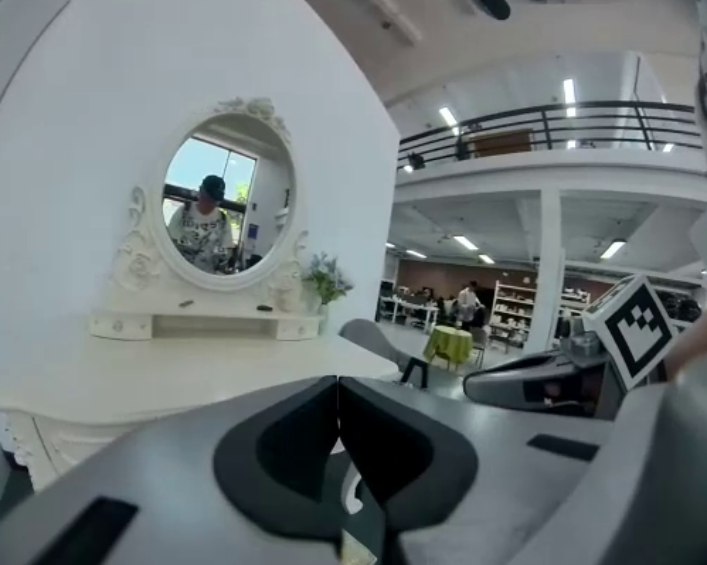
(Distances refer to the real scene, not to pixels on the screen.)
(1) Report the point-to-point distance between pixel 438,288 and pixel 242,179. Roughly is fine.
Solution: 6080 mm
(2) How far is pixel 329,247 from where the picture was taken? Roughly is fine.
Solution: 961 mm
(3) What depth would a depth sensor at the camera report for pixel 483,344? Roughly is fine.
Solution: 3637 mm
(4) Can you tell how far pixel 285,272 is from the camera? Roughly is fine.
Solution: 806 mm
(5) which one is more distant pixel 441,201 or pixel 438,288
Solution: Pixel 438,288
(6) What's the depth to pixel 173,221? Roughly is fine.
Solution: 525 mm
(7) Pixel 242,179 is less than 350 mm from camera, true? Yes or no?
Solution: No
